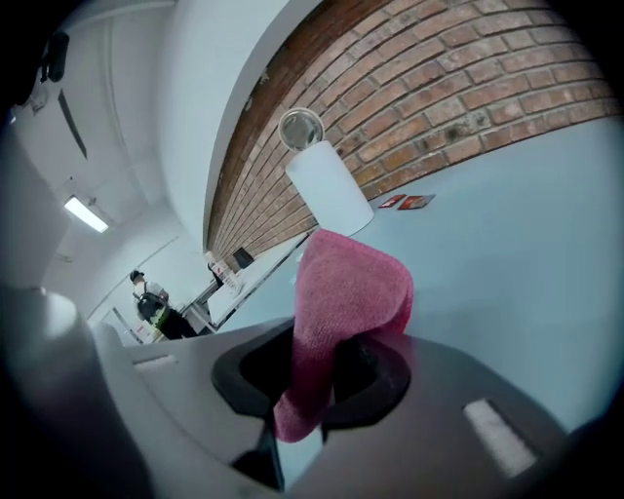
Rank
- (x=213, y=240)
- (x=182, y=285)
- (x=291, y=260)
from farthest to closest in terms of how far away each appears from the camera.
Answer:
(x=182, y=285) > (x=213, y=240) > (x=291, y=260)

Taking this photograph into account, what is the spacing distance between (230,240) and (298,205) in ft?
4.262

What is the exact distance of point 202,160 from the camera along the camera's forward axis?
0.736 m

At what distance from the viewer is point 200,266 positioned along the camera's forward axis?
2755mm

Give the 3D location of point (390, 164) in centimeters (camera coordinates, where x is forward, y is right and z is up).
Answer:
(40.1, 23.6, 25.4)

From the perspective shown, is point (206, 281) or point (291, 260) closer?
point (291, 260)

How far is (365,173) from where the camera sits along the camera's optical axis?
46.5 centimetres

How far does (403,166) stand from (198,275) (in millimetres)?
3726

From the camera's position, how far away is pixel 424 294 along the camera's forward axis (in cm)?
11.1

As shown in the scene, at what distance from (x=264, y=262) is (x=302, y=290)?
0.736m

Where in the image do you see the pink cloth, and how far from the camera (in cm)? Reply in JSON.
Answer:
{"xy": [344, 287], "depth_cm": 8.7}

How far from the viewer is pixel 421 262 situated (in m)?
0.143

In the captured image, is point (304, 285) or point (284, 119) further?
point (284, 119)

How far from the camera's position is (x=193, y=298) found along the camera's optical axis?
97.66 inches

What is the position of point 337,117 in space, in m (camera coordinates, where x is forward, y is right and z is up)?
(0.393, 0.074, 0.419)

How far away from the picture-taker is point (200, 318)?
7.495 ft

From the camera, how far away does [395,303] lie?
0.254ft

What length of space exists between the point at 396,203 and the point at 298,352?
0.369 metres
